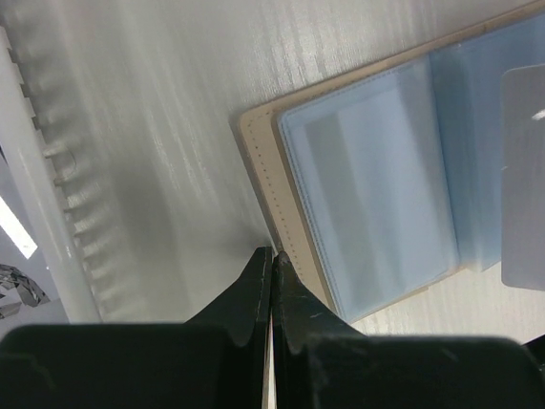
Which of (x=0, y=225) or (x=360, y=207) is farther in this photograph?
(x=360, y=207)

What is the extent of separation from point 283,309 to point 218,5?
9.9 cm

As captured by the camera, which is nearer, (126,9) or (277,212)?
(126,9)

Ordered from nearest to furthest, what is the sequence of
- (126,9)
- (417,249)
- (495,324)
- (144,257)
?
(126,9), (144,257), (417,249), (495,324)

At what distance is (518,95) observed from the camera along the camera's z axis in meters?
0.116

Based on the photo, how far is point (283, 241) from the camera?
0.151m

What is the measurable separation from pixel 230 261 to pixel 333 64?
85 millimetres

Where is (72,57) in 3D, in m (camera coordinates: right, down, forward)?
(-0.063, -0.046, 0.117)

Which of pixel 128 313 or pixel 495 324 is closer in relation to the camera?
pixel 128 313

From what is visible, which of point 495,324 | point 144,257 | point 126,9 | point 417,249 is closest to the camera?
point 126,9

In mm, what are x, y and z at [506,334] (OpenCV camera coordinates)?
(128, 72, 202)

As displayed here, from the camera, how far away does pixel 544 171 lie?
0.117m

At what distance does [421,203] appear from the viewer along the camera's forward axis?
157mm

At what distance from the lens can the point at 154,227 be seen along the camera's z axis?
0.456 feet

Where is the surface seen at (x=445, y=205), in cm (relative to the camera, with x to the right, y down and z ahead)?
(7.4, 0.1, 16.0)

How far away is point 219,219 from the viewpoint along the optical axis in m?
0.144

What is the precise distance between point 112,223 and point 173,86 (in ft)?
0.176

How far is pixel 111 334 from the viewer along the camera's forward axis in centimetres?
3.3

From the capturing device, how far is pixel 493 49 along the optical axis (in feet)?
0.455

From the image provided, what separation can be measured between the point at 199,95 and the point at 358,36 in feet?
0.202

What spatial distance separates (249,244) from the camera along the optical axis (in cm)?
15.0

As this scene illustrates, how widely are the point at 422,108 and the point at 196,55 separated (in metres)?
0.087

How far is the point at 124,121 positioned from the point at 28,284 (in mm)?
67
